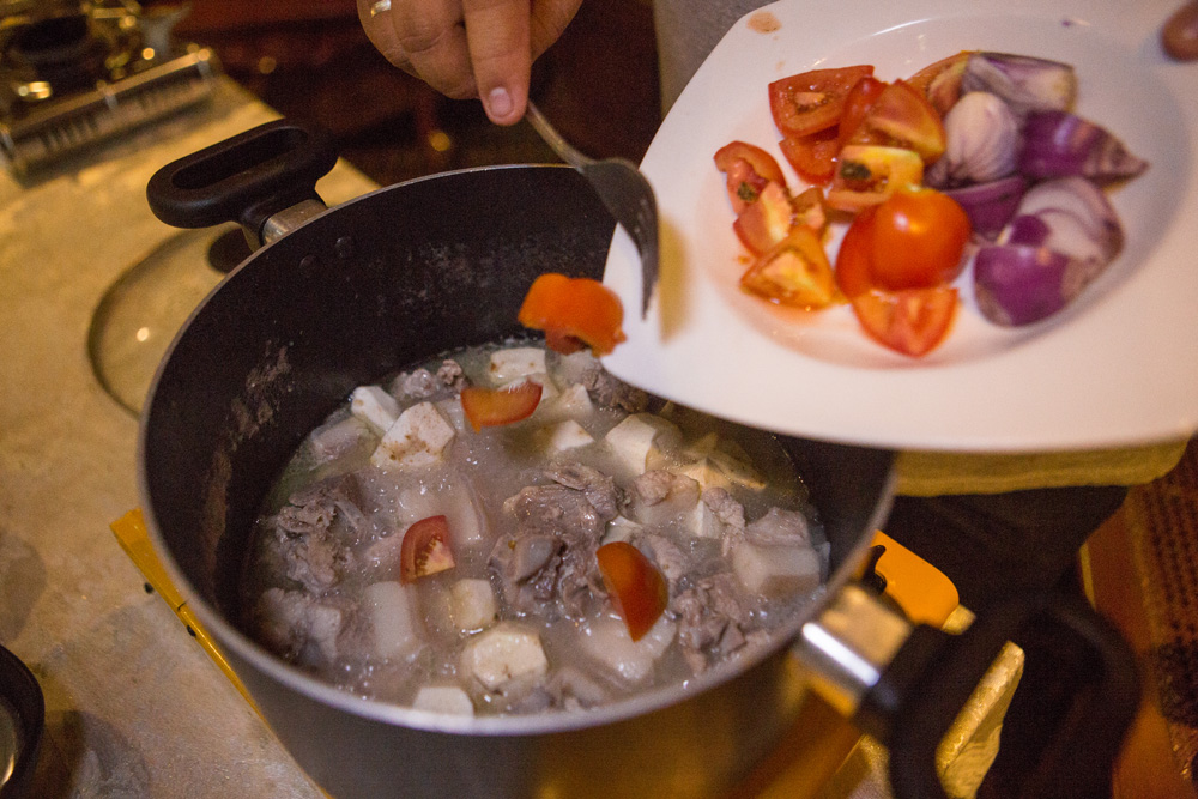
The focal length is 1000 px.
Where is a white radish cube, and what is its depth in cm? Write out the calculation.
Location: (776, 568)
Opposite edges: (732, 563), (821, 574)
Size in pixels = sqrt((821 - 732)^2 + (574 - 563)^2) = 90 px
Actual size: about 4.0 cm
Depth = focal length * actual size / size in pixels = 1000 * 4.0 / 90 = 44.4 cm
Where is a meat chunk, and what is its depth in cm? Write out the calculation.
Location: (550, 552)
Opposite edges: (546, 615), (555, 484)
Size in pixels = sqrt((555 - 546)^2 + (615 - 484)^2) = 131 px
Actual size: about 5.9 cm
Depth = focal length * actual size / size in pixels = 1000 * 5.9 / 131 = 45.0 cm
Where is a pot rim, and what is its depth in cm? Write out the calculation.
Location: (460, 721)
Opposite edges: (143, 500), (772, 655)
Size in pixels = sqrt((772 - 143)^2 + (655 - 500)^2) = 648 px
Actual size: about 19.7 cm
Depth = focal length * actual size / size in pixels = 1000 * 19.7 / 648 = 30.4 cm
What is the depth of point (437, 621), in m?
0.447
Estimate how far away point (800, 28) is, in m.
0.449
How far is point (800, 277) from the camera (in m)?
0.381
